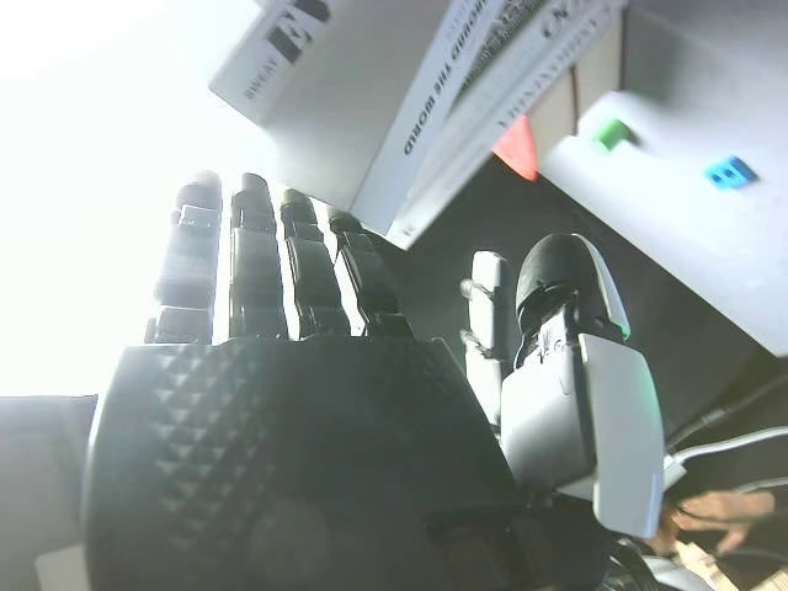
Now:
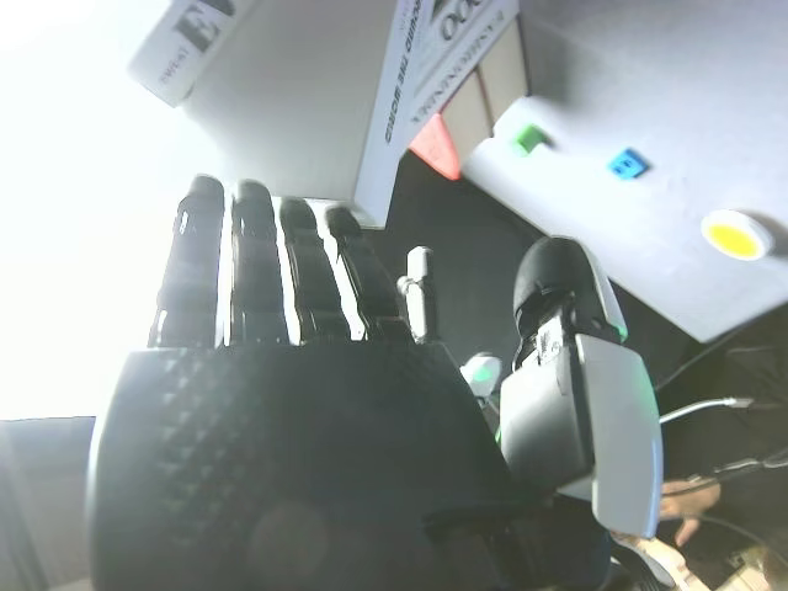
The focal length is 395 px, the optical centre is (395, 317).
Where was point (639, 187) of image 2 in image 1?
[739, 198]
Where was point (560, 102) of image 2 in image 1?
[657, 100]
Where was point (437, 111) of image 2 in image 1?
[524, 113]
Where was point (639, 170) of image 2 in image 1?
[743, 181]
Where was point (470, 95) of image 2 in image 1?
[561, 94]
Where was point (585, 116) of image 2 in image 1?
[684, 116]
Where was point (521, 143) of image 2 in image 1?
[602, 140]
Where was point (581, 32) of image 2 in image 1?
[701, 29]
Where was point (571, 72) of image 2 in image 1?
[679, 70]
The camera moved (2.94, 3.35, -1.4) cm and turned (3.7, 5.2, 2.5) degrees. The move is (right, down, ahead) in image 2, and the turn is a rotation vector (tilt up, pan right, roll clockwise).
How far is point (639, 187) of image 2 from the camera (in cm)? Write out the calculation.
Same point in image 1: (739, 198)
Lens distortion: too large to triangulate
Depth by eye ≈ 39.8 cm
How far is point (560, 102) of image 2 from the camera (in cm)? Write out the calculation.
Same point in image 1: (657, 100)
Lens distortion: too large to triangulate
Depth by eye ≈ 36.9 cm
